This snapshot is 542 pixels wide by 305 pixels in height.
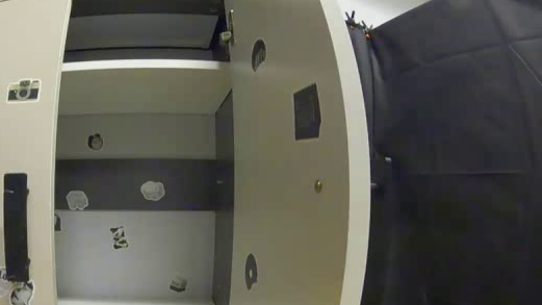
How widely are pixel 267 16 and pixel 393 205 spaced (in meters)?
0.856

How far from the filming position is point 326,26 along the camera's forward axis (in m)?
0.193

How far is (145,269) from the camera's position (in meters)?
0.586

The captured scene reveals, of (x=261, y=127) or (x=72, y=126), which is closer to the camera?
(x=261, y=127)

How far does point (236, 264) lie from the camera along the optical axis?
37.1 centimetres

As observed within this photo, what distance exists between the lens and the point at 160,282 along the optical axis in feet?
1.940

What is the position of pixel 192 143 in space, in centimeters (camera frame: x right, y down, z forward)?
(-15.6, -2.2, 66.4)

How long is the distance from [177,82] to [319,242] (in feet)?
1.305

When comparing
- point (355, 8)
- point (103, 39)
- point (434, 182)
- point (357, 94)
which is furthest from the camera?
point (355, 8)

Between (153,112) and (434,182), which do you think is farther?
(434,182)

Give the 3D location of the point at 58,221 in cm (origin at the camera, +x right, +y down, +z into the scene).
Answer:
(-41.4, 14.5, 54.5)

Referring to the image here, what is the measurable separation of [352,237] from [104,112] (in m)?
0.600

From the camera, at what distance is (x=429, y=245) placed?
86.2cm

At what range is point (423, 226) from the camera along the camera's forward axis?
35.26 inches

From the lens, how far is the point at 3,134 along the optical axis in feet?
1.005

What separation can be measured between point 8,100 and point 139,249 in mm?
415

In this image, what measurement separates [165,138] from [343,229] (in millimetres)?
542

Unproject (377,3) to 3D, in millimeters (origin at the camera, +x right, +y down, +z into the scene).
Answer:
(508, -720, 1249)

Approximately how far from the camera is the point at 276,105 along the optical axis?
0.928 feet

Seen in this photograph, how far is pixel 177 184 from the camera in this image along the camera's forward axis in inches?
25.08

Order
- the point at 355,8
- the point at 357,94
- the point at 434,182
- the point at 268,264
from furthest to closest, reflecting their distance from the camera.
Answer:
the point at 355,8 > the point at 434,182 > the point at 268,264 > the point at 357,94

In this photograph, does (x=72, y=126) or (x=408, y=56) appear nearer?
(x=72, y=126)

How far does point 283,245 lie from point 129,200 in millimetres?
453
